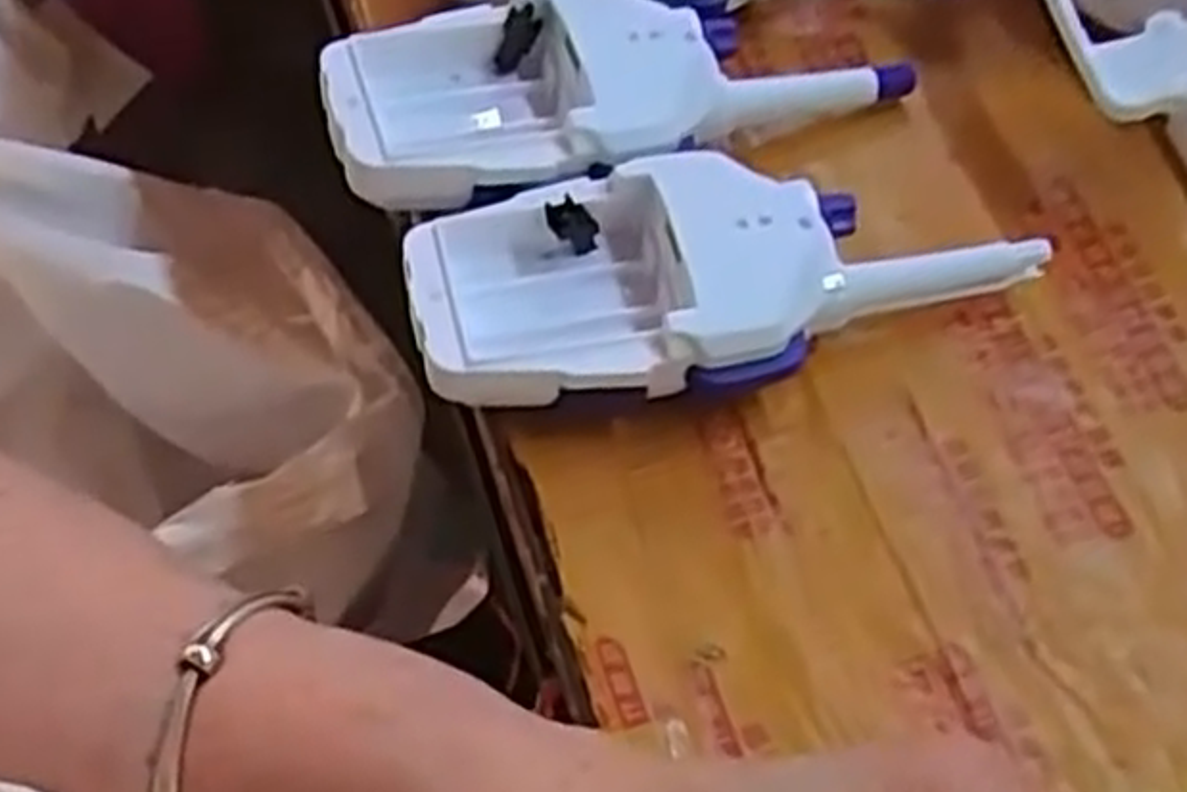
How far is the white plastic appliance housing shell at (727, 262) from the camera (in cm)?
34.4
